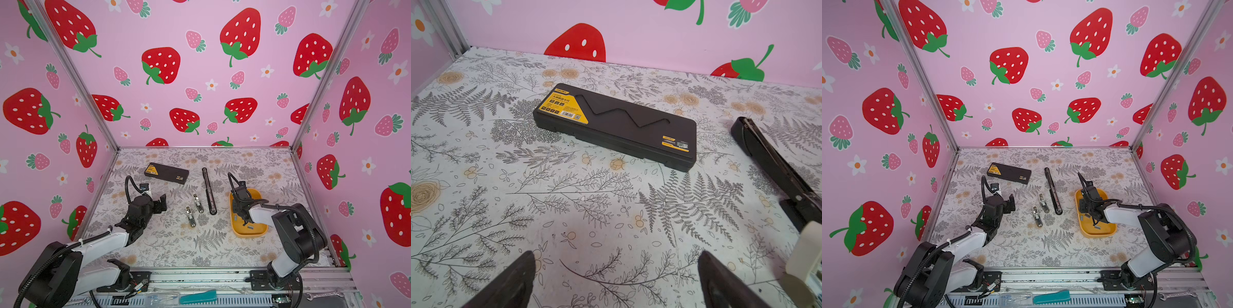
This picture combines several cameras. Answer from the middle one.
Which one is closer to the lens, the black case at x=616, y=128 or the surface at x=687, y=21, in this image?
Answer:
black case at x=616, y=128
Report the depth difference of the surface at x=503, y=46 with respect to the surface at x=800, y=140. (in cm) Leave out the unit.
Answer:
12.1
Estimate the camera's range to the surface at x=703, y=89. (in cm) Leave out the unit.
Answer:
39.7
From the camera, how far is the surface at x=420, y=205 in cm? Leave out the unit.
Answer:
19.1
Is the distance from the camera to the surface at x=556, y=259 smaller than the distance from the camera to the surface at x=419, y=130? Write 1 for yes and 0 for no.
Answer:
1
How far would I have to move to get from the surface at x=800, y=140 to the surface at x=556, y=259 in a straight line in cm? Leave out the unit.
Answer:
45.5
What is the Euclidean distance between the surface at x=503, y=46 and the black case at x=616, y=128 in cm? Leave out the unit.
Answer:
40.1
